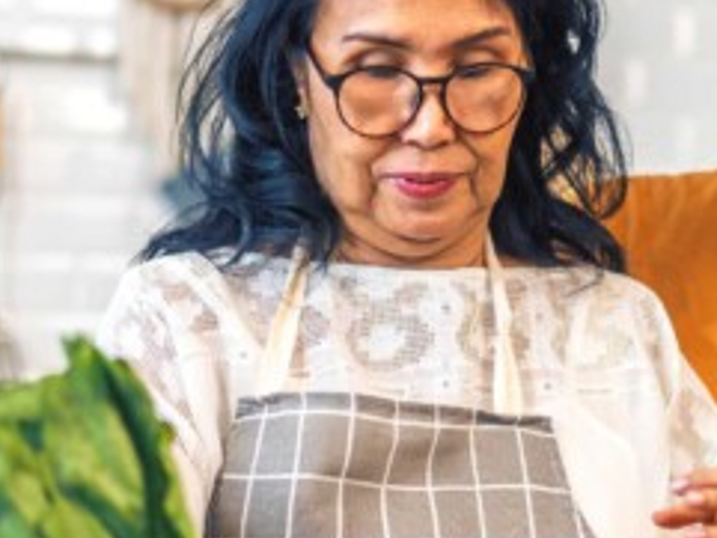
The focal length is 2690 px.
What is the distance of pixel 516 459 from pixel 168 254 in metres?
0.34

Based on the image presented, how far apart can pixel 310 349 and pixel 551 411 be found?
0.19 meters

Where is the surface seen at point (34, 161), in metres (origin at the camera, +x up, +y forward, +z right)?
(0.17, 4.22, -0.50)

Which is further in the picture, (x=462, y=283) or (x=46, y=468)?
(x=462, y=283)

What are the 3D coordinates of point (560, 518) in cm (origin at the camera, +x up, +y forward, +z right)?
(-18, 194, 15)

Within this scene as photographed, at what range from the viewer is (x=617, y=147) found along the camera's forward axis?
222 cm

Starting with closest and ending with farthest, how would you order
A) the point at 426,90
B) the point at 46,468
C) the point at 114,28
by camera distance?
the point at 46,468 → the point at 426,90 → the point at 114,28

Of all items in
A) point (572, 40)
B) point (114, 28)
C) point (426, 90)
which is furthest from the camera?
point (114, 28)

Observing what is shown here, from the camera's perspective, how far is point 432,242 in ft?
6.77

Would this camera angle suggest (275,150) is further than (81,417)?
Yes

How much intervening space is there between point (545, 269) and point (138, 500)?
0.96 metres

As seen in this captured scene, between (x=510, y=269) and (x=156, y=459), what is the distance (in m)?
0.93

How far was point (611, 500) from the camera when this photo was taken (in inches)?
77.4

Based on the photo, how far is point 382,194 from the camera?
199 cm

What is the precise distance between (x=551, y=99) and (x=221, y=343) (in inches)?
14.7

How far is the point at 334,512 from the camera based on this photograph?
74.2 inches

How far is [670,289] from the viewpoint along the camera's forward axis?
2.50 metres

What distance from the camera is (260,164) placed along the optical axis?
2.14 meters

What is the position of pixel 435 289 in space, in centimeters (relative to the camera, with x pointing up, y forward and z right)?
(-2, 205, 6)

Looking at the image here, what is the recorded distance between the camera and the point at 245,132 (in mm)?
2150

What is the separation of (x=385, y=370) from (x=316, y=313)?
0.22 ft

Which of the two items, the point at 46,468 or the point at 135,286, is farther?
the point at 135,286

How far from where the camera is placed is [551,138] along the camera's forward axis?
2.19m
